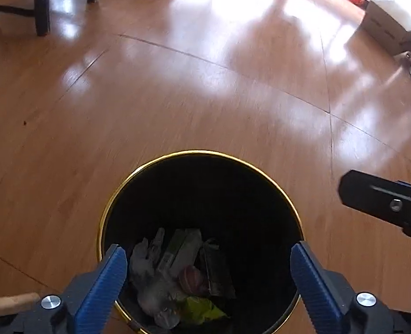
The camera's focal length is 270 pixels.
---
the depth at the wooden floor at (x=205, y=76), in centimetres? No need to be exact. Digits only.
85
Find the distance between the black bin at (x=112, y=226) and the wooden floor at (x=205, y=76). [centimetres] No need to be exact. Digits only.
66
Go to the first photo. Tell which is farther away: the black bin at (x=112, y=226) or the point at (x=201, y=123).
point at (x=201, y=123)
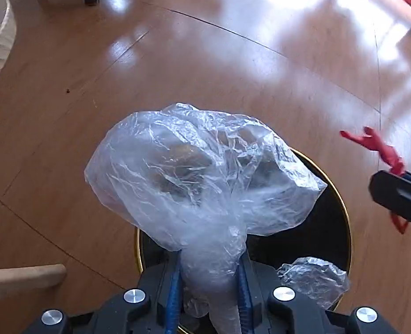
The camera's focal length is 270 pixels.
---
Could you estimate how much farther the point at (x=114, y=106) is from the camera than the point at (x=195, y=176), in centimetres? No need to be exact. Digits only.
52
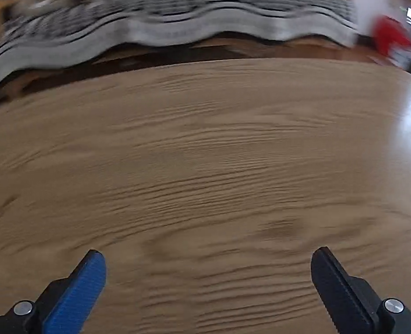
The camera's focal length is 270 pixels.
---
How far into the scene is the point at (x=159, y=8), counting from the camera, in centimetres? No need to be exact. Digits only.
90
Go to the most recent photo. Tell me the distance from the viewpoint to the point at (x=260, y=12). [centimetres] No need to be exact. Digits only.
96
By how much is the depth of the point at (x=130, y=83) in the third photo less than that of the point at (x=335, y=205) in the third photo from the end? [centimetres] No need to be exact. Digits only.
25
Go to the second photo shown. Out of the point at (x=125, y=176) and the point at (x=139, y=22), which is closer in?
point at (x=125, y=176)
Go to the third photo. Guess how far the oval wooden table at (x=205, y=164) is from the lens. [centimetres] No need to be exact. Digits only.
31
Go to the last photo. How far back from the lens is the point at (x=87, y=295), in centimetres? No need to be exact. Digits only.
9
